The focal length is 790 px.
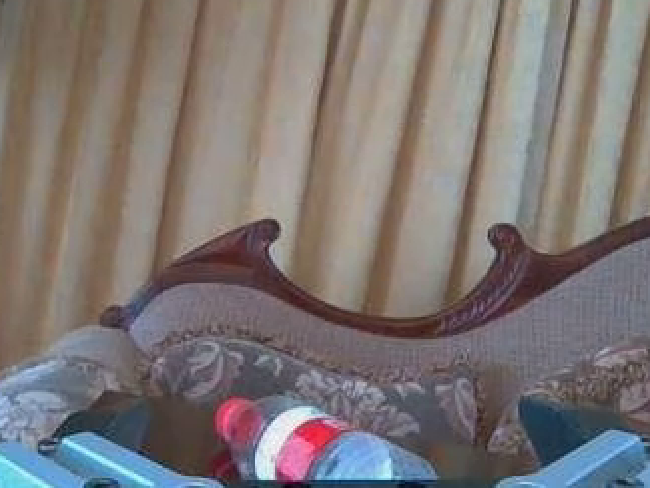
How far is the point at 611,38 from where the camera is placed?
93.12 inches

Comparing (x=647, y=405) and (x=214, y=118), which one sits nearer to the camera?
(x=647, y=405)

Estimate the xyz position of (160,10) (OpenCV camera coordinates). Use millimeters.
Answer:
(-481, -681, 2262)

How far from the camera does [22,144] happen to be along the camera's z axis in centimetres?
226.1

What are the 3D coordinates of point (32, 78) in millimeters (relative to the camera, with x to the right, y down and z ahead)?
(-853, -483, 2250)

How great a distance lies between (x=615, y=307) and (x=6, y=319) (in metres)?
1.680

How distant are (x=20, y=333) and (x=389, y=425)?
1283 mm

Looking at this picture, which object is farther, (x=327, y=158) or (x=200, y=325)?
(x=327, y=158)

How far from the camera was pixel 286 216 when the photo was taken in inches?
90.91

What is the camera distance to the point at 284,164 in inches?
90.79

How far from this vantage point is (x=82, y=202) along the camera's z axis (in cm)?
230.3

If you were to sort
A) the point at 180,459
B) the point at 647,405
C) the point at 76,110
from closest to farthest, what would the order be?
1. the point at 180,459
2. the point at 647,405
3. the point at 76,110

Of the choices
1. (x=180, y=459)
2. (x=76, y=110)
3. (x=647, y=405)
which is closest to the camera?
(x=180, y=459)

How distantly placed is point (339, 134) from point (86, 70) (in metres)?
0.766

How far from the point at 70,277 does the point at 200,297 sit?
75.0 centimetres

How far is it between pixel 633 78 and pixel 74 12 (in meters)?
1.663

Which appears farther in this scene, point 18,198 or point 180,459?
point 18,198

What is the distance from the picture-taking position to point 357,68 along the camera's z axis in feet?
7.684

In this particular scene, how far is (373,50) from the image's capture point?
2331mm

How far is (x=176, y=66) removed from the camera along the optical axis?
2281 millimetres

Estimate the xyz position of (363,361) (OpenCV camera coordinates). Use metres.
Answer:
(0.082, 0.254, 1.712)

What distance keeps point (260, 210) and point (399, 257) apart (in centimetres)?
44.3

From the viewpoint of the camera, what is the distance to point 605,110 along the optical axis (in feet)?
7.813
